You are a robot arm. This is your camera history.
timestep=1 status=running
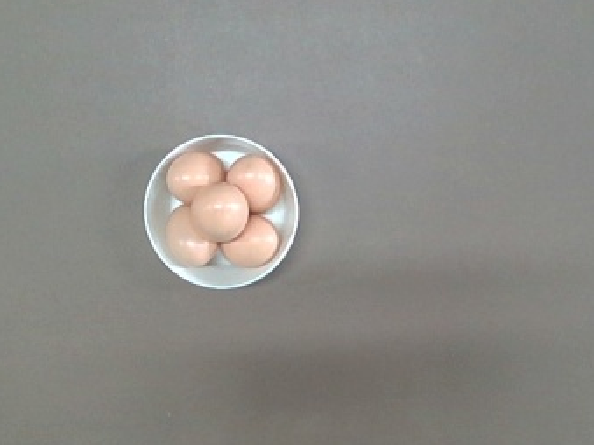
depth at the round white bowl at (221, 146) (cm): 54.6
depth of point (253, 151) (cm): 54.1
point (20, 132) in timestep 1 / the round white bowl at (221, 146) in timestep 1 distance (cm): 17.3
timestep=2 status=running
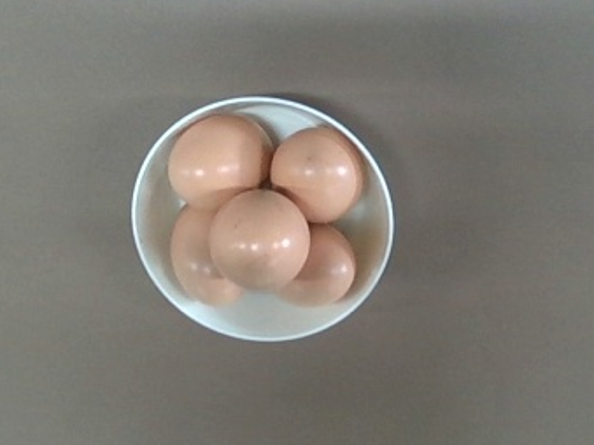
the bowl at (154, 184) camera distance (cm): 31.9
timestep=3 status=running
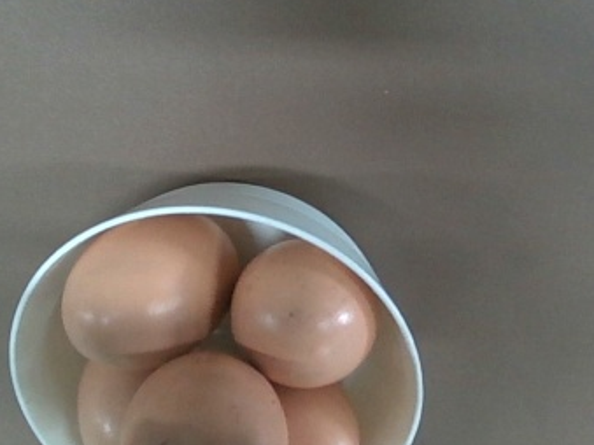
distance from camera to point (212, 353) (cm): 18.1
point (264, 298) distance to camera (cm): 18.2
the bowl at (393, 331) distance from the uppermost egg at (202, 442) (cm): 6.2
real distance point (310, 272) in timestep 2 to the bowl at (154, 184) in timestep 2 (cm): 8.4
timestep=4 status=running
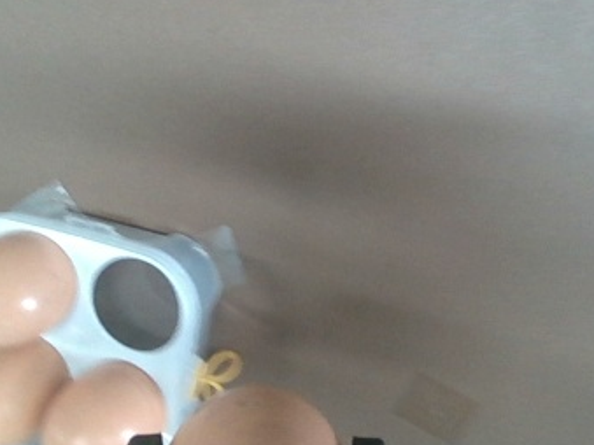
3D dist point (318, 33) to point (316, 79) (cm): 1.7
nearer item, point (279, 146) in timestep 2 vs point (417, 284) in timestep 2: point (279, 146) in timestep 2
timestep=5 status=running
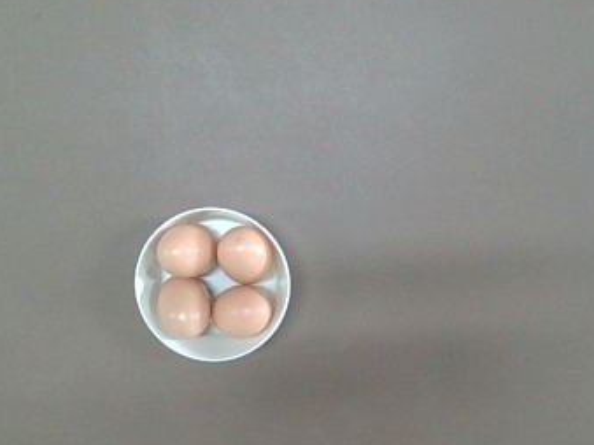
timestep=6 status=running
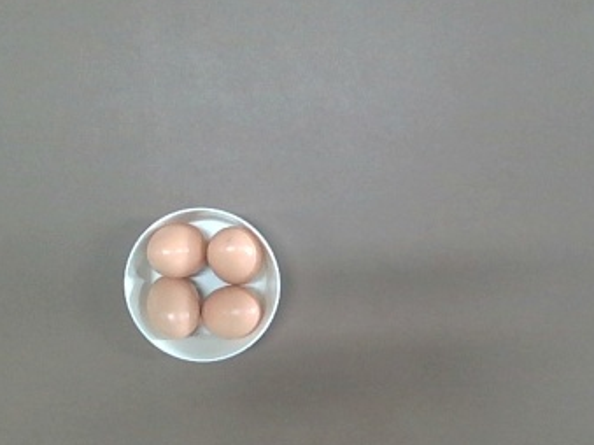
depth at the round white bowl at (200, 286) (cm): 53.9
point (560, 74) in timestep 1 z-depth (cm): 54.9
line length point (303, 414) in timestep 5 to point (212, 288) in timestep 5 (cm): 13.6
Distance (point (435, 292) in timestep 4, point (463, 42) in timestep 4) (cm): 9.7
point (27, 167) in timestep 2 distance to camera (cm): 35.6
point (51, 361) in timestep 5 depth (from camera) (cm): 57.4
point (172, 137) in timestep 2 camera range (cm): 30.3
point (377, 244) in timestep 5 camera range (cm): 55.8
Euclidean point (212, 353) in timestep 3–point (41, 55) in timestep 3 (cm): 10.2
